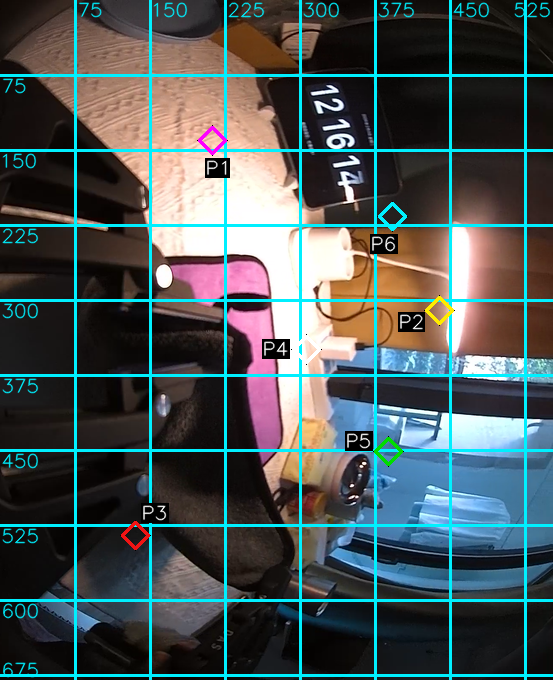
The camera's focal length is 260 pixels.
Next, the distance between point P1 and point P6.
33.6 cm.
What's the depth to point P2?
38.6 cm.
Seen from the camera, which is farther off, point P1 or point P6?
Point P6.
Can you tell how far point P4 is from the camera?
46.3 cm.
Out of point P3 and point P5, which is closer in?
Point P3.
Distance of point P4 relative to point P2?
24.9 cm.
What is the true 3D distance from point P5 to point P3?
240.2 cm.
